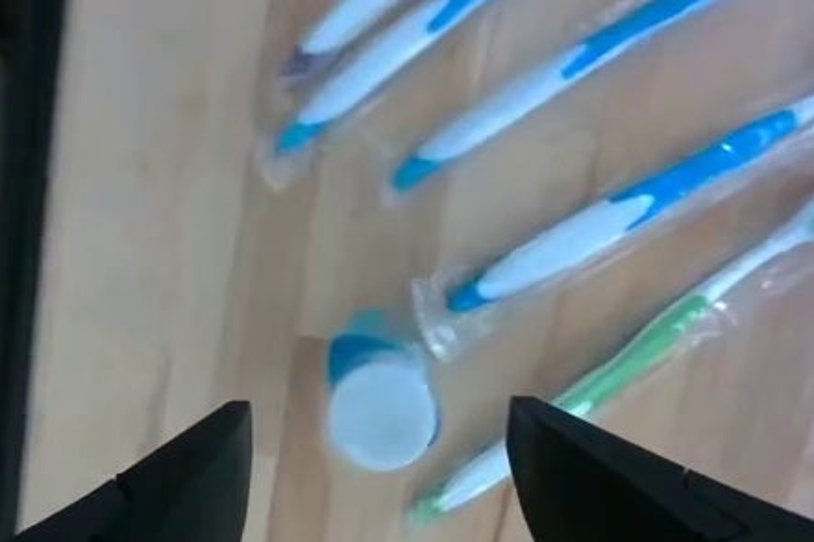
Straight-line distance, gripper fingertips to the small blue bottle near (380, 402)? I need it in cm. Leave out the unit. Answer: 1.5
